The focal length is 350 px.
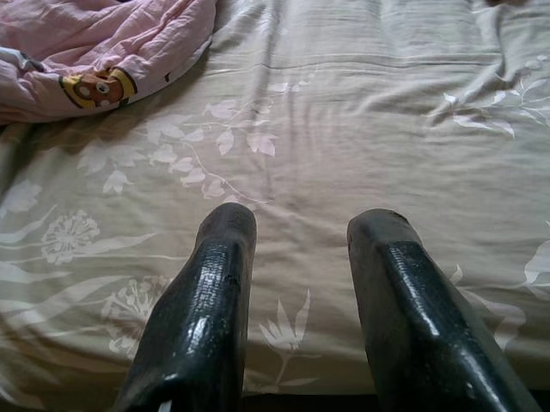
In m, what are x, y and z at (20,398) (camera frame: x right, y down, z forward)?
(-0.234, 0.178, 0.319)

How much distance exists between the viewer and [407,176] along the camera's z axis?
37.4 cm

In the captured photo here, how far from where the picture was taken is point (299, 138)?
40.5 centimetres

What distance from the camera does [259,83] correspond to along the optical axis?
0.45 metres

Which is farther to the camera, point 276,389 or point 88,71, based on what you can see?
point 88,71

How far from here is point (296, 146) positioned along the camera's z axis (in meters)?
0.40

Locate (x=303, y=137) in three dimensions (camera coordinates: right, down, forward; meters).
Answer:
(0.034, -0.080, 0.406)

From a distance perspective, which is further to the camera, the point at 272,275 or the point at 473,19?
the point at 473,19

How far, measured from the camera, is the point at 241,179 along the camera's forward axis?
37.6 cm

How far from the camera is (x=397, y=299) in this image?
6.3 centimetres

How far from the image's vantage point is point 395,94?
0.44 metres

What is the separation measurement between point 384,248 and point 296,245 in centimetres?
26.7

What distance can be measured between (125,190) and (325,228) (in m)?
0.22

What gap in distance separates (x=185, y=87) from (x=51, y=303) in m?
0.29

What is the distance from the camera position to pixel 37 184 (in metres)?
0.38

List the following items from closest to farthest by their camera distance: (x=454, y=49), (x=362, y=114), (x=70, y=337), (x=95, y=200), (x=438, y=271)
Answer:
(x=438, y=271)
(x=70, y=337)
(x=95, y=200)
(x=362, y=114)
(x=454, y=49)

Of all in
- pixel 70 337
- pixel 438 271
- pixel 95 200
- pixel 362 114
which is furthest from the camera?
pixel 362 114

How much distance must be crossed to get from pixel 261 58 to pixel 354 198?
0.814 feet

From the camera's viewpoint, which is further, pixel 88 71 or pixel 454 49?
pixel 454 49

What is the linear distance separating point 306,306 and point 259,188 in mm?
133

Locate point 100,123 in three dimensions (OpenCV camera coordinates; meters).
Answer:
(-0.210, -0.100, 0.415)

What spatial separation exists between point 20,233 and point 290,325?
289 millimetres

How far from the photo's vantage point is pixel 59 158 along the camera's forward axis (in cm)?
39.4
